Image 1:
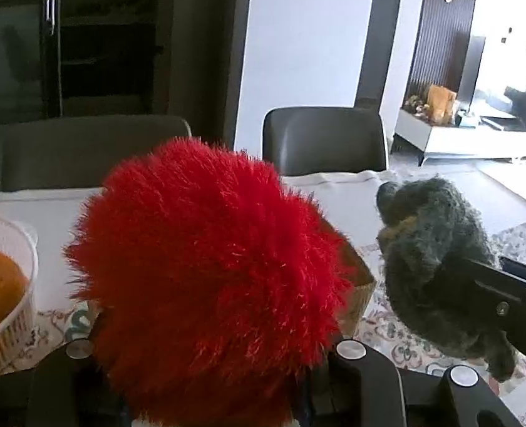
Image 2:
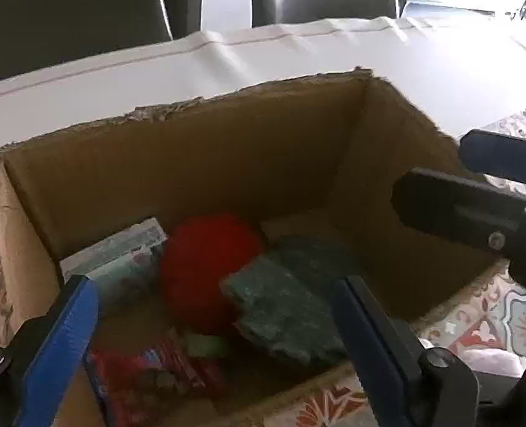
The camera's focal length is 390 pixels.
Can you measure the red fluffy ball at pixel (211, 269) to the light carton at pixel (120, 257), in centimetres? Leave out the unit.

5.8

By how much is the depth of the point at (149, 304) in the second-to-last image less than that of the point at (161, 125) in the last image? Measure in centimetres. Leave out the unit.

11.9

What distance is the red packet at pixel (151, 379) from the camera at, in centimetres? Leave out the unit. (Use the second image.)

21.8

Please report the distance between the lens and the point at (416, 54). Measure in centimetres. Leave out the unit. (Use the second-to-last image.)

267.9

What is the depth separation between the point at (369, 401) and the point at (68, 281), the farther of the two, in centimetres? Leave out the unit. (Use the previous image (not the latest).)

38.8

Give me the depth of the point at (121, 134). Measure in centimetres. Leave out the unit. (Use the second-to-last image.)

65.8

